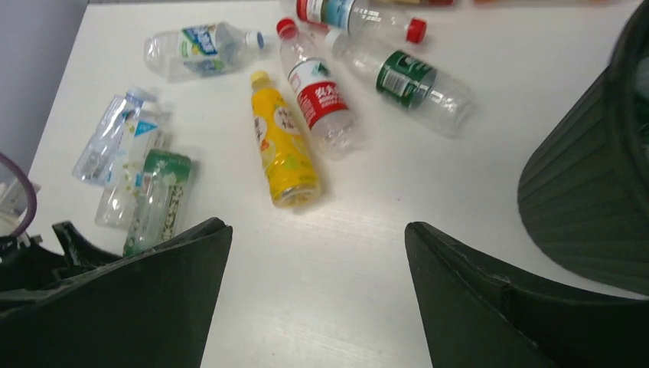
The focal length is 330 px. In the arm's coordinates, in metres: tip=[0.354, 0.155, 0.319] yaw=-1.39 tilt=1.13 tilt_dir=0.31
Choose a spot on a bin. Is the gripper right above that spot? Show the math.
Bin: pixel (582, 199)
Spot straight below the gripper: (379, 248)
Error right in the image ≈ 0.166 m
Error up in the image ≈ 0.028 m
Image right, in the arm's axes = (cos(yaw), sin(yaw)) = (cos(-1.39), sin(-1.39)) = (0.180, -0.984)
Image up, in the arm's axes = (-sin(yaw), cos(yaw)) = (0.984, 0.180)
Move = error right * image right + error up * image up = 0.166 * (0.180, -0.984) + 0.028 * (0.984, 0.180) = (0.057, -0.158) m
Target = tip + move = (0.354, 0.155) + (0.057, -0.158) = (0.411, -0.003) m
Length of the move = sqrt(0.057^2 + (-0.158)^2) = 0.168 m
Lined up (within 0.02 m)? 0.168 >= 0.02, so no
